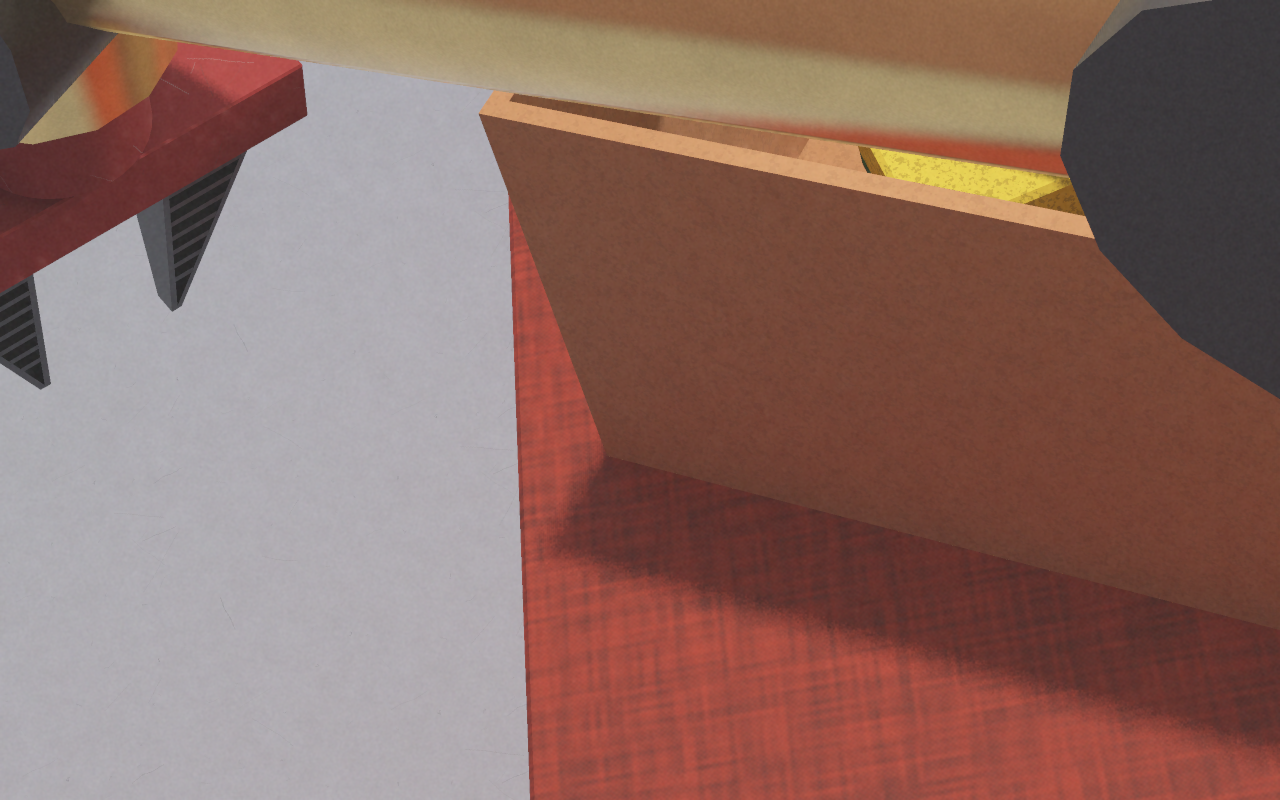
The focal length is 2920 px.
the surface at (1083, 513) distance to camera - 91.5 centimeters
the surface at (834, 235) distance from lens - 86.2 centimeters
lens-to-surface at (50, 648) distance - 214.1 centimeters
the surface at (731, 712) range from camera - 94.2 centimeters
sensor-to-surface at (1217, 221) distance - 51.4 centimeters
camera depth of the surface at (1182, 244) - 52.4 centimeters
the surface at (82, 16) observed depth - 74.1 centimeters
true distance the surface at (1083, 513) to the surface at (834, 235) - 12.8 centimeters
